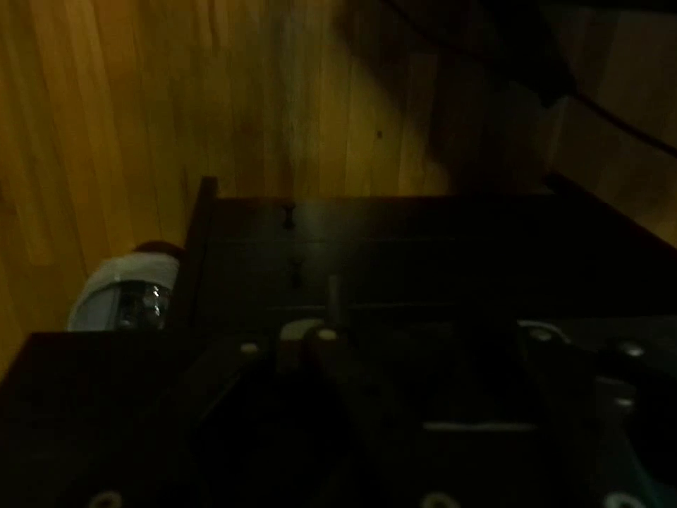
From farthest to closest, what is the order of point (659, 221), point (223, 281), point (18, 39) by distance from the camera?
point (659, 221)
point (18, 39)
point (223, 281)

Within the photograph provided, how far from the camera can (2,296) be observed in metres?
1.285

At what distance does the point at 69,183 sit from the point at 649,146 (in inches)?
55.87

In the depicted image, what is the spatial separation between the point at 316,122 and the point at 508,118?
455mm

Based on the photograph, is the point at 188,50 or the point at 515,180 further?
the point at 515,180

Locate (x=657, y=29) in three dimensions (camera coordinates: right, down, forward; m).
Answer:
(0.711, -0.503, 1.207)

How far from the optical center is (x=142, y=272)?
1058 millimetres

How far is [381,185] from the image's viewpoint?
4.202 ft

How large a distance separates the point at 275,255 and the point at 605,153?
925 mm

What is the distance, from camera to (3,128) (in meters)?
1.103

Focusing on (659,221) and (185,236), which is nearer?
(185,236)

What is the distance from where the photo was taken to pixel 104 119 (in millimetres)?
1123

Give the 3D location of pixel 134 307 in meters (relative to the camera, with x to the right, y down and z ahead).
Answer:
(-0.425, 0.112, 1.052)

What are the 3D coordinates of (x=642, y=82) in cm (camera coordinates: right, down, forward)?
(70.6, -40.1, 125.7)

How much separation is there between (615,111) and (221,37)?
938mm

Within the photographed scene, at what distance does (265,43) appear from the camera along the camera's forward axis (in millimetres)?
1100

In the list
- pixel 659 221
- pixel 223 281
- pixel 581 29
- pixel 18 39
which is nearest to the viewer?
pixel 223 281

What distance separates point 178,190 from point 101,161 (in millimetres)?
182

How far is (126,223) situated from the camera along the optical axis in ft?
4.056

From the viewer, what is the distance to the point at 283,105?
1.162 m

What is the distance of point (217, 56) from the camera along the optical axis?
1.098 metres

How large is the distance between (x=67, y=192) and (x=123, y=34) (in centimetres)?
38.9

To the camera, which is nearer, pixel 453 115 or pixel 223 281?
pixel 223 281
